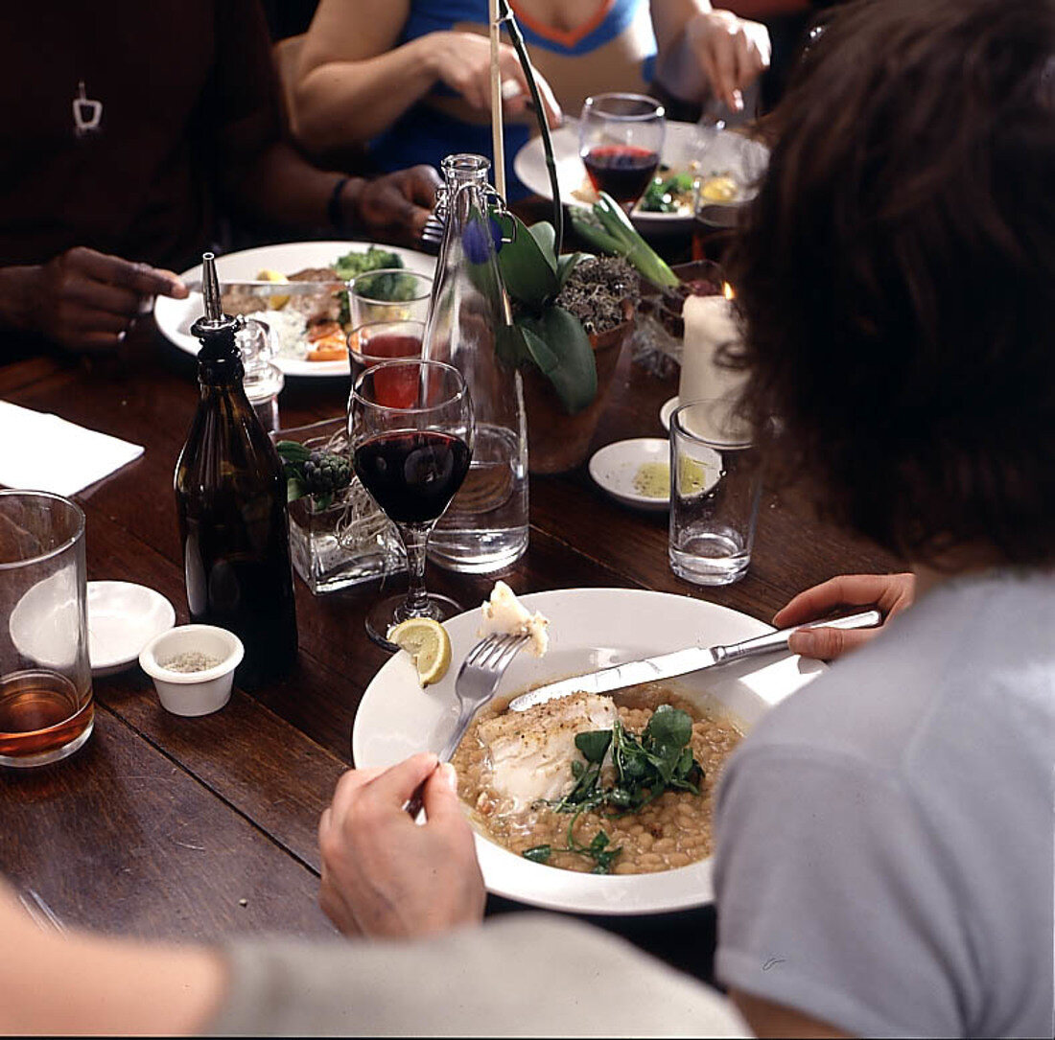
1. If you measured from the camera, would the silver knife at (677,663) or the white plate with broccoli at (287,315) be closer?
the silver knife
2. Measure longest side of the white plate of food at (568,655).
11 inches
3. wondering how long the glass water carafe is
11 inches
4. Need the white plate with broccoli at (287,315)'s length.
10 inches
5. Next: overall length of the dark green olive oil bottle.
10 inches
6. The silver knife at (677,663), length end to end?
9 inches
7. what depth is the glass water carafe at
52 inches
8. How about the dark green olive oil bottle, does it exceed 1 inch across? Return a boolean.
true
